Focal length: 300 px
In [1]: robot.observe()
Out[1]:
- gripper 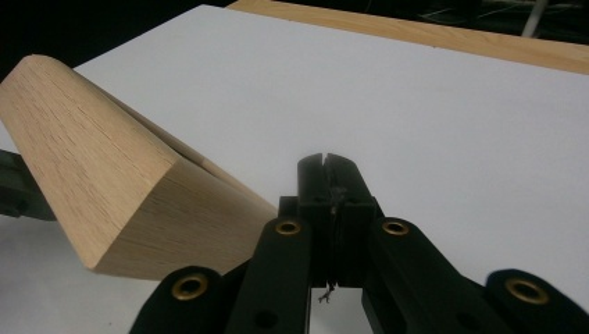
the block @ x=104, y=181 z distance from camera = 7.3 centimeters
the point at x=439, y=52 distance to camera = 30.9 centimeters
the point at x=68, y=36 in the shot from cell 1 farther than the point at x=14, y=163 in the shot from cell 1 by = 46.8 centimeters
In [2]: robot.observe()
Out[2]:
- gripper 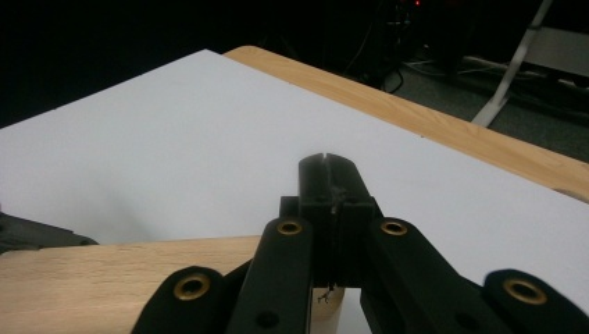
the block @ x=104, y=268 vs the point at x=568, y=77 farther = the point at x=568, y=77
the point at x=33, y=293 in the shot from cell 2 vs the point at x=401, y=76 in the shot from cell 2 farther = the point at x=401, y=76 in the shot from cell 2
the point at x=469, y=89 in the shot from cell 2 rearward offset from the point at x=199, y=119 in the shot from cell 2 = 125.4 centimeters
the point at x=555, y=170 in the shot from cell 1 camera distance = 19.4 centimeters
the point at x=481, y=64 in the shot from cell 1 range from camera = 28.5 centimeters
